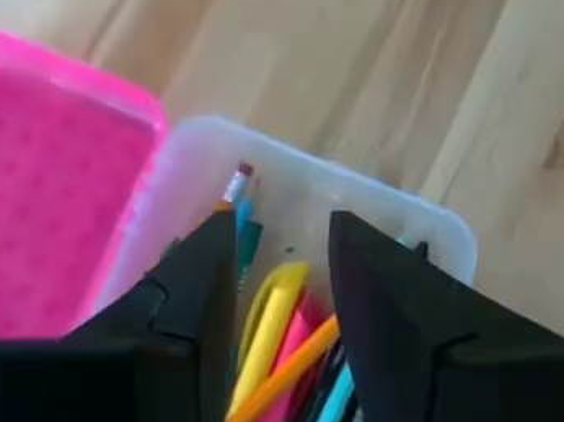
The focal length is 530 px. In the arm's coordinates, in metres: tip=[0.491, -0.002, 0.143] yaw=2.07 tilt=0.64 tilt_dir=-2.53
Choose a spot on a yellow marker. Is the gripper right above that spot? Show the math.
Yellow marker: pixel (282, 284)
Where the gripper would land: (292, 272)
Error right in the picture ≈ -0.005 m
Error up in the picture ≈ -0.004 m
Picture right, in the arm's axes = (cos(yaw), sin(yaw)) = (cos(2.07), sin(2.07)) = (-0.479, 0.878)
Picture up, in the arm's axes = (-sin(yaw), cos(yaw)) = (-0.878, -0.479)
Move = error right × picture right + error up × picture up = -0.005 × (-0.479, 0.878) + (-0.004) × (-0.878, -0.479) = (0.006, -0.002) m
Goal = tip + move = (0.491, -0.002) + (0.006, -0.002) = (0.497, -0.004) m
Length of the move = √(0.006² + (-0.002)²) = 0.006 m
Lined up (within 0.02 m)? 0.006 < 0.02, so yes
